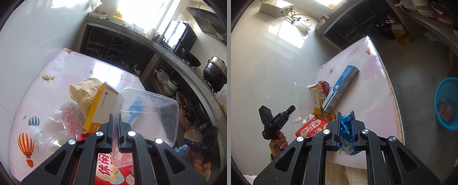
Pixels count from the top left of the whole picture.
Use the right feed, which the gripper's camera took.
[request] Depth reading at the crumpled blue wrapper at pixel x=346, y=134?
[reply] Roughly 94 mm from the viewpoint.
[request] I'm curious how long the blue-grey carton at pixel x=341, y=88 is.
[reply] Best guess, 201 mm.
